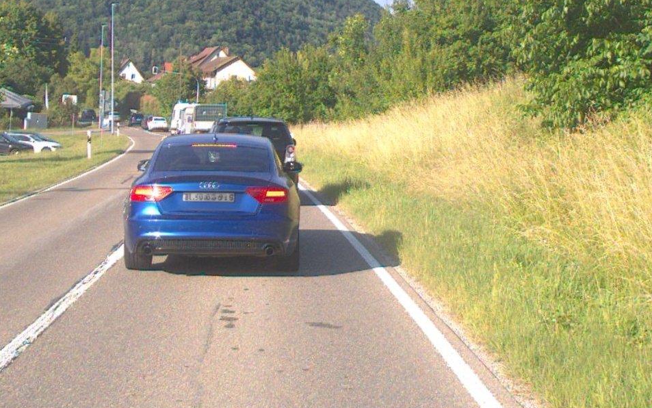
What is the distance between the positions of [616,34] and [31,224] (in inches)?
477

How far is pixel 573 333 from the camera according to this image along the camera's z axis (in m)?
7.52

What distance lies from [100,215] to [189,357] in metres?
11.2

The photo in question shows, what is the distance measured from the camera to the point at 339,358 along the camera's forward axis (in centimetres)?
730

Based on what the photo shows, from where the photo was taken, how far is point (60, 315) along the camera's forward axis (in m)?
8.83

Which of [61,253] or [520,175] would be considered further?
[520,175]

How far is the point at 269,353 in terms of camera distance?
24.5ft

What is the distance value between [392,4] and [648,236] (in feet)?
138

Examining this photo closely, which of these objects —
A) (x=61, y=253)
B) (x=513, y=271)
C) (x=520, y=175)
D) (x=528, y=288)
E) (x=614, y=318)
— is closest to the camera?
(x=614, y=318)

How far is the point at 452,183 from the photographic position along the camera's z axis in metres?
18.1

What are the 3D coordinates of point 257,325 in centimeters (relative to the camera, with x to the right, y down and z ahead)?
(-52, 88, 852)

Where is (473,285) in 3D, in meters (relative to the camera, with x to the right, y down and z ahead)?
(1.30, 0.68, 9.80)

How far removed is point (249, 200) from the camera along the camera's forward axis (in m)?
10.7

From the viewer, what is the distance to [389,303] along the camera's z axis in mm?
9524

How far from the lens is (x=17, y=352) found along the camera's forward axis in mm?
7410

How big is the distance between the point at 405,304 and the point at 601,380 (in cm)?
342

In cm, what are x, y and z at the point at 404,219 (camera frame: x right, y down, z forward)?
(114, 21, 1607)

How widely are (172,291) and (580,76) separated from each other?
1388 centimetres

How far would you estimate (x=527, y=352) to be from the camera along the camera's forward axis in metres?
7.16

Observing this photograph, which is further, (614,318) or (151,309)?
(151,309)

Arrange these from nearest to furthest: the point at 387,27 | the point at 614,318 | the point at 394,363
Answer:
the point at 394,363 < the point at 614,318 < the point at 387,27

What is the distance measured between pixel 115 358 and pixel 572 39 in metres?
17.1

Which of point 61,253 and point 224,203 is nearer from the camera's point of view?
point 224,203
